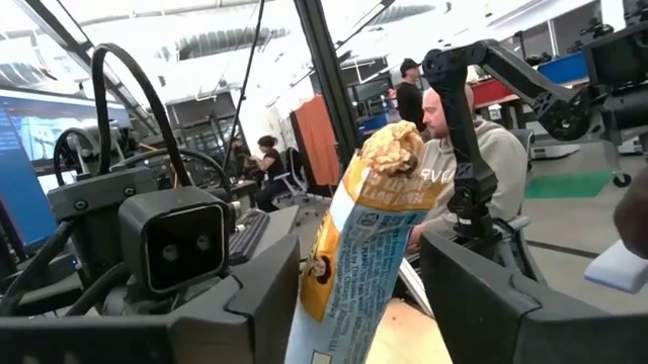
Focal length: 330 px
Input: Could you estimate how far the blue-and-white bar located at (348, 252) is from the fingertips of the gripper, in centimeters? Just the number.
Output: 2.0
